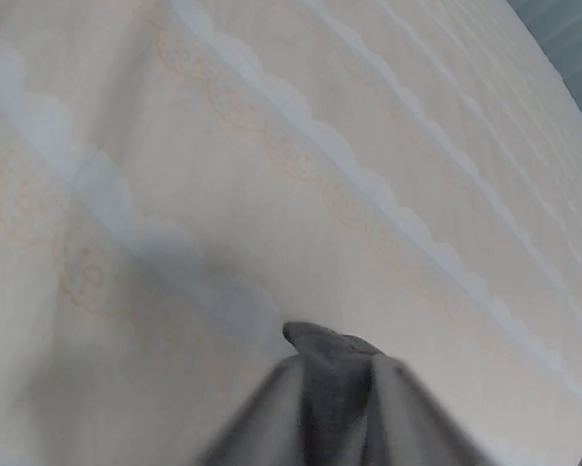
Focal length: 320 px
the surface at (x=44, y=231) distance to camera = 7.8 cm
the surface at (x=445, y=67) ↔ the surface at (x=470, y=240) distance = 15.4 cm
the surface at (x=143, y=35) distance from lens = 10.4 cm
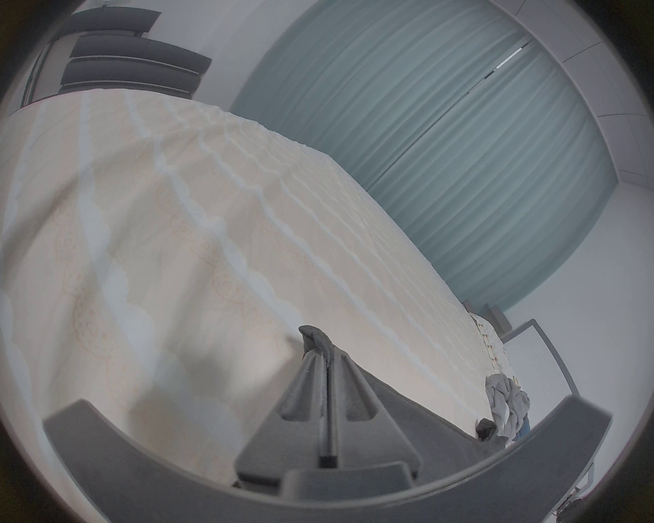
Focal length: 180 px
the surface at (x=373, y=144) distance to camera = 114.7 cm
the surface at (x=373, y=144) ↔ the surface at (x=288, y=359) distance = 145.4 cm
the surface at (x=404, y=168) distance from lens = 113.6 cm
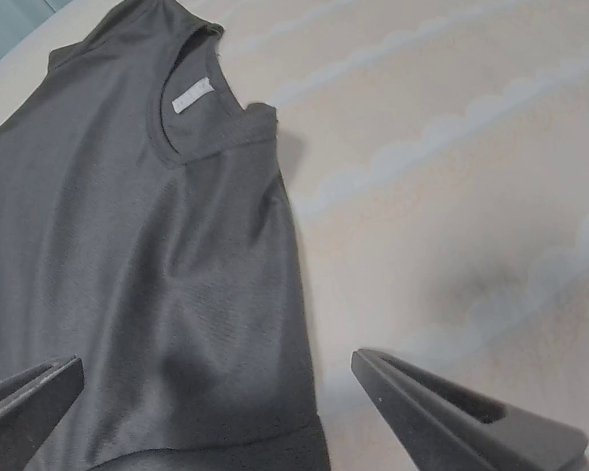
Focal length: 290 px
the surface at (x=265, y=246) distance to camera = 12.4 cm
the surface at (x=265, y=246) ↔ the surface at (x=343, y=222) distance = 3.5 cm
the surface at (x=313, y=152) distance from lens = 14.7 cm
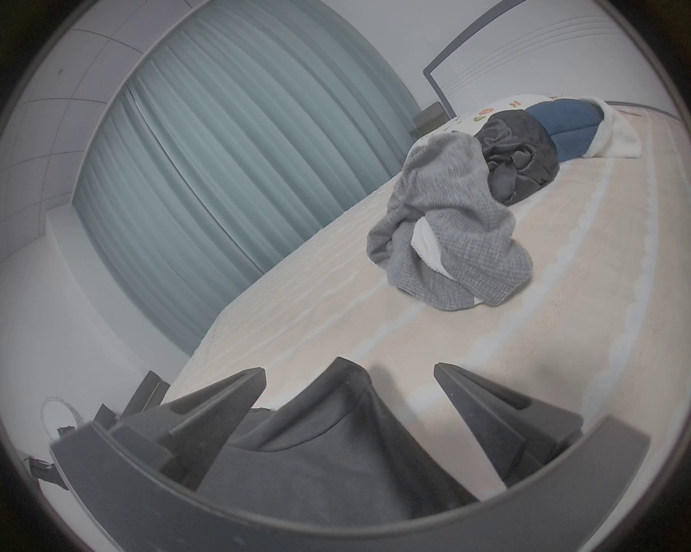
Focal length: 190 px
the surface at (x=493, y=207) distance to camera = 11.4 cm
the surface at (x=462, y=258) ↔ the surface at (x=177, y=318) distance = 247.6 cm
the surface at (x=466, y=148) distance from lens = 14.7 cm
